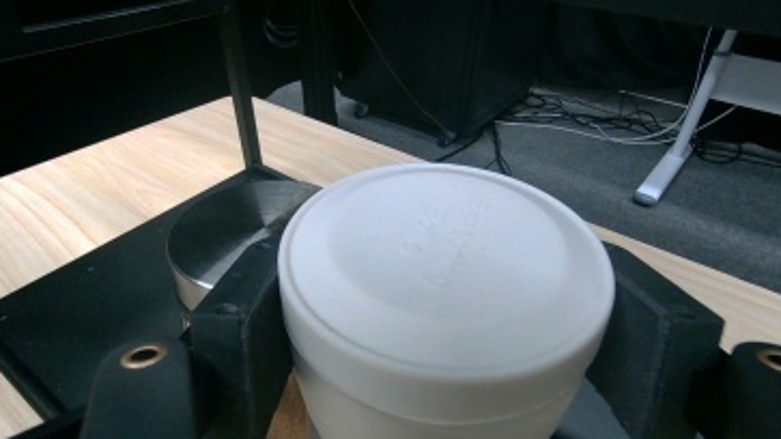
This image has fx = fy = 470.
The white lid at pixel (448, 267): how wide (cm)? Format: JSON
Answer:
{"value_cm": 5.3}
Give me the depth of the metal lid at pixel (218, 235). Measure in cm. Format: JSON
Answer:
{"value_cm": 14.6}
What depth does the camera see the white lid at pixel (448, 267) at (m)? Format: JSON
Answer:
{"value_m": 0.077}
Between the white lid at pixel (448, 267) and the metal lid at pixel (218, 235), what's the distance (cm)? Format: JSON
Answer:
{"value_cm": 9.3}
